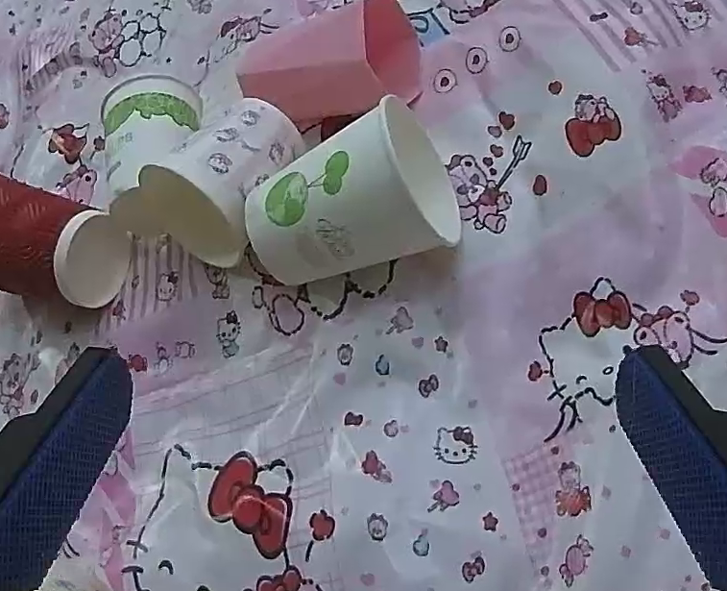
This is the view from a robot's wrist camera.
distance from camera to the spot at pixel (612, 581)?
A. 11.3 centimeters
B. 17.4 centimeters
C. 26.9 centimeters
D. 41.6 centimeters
B. 17.4 centimeters
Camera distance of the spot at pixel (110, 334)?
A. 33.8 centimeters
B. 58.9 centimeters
A. 33.8 centimeters
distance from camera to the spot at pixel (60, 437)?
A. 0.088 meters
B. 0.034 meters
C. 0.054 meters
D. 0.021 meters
A. 0.088 meters
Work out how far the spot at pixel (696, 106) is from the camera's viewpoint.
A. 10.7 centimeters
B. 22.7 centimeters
B. 22.7 centimeters
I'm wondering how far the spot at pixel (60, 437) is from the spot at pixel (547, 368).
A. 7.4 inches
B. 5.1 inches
A. 7.4 inches
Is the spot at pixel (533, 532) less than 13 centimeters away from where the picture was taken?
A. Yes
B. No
B. No
